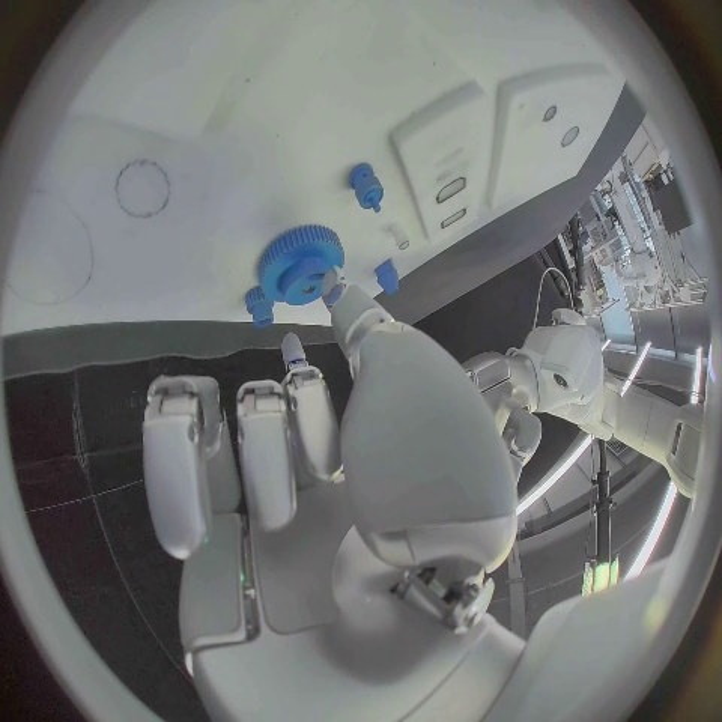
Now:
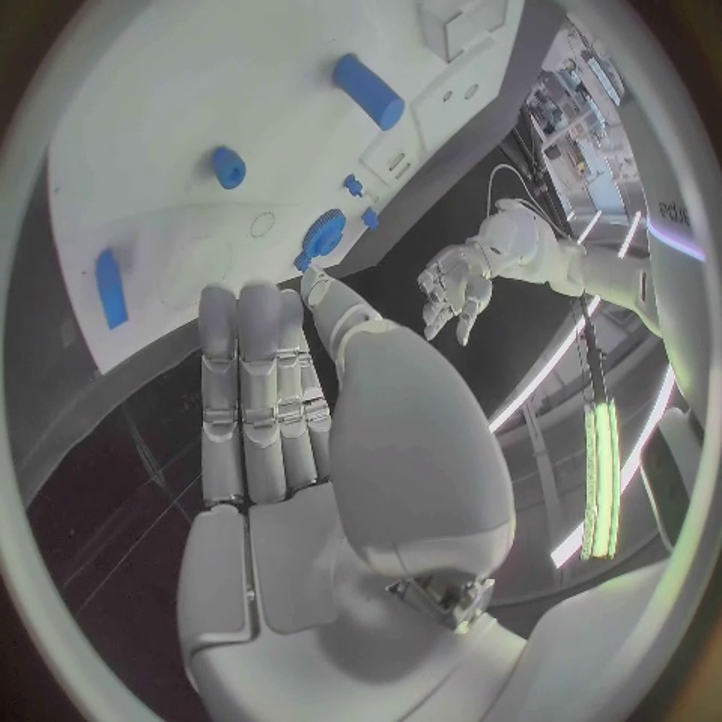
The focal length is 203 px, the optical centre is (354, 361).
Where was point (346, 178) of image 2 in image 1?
[356, 167]
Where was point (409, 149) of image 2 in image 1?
[474, 179]
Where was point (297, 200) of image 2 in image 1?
[227, 159]
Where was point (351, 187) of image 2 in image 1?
[361, 189]
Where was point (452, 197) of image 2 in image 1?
[482, 294]
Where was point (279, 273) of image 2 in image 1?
[217, 305]
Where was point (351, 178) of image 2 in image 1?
[364, 170]
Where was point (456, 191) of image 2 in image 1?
[488, 288]
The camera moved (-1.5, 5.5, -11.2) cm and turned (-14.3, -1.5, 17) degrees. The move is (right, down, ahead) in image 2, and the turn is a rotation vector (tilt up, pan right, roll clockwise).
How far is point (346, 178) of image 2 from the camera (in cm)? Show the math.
In image 1: (356, 167)
Lens distortion: too large to triangulate
Estimated depth: about 17.5 cm
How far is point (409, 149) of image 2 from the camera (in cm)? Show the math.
In image 1: (474, 179)
Lens distortion: too large to triangulate
Estimated depth: about 18.5 cm
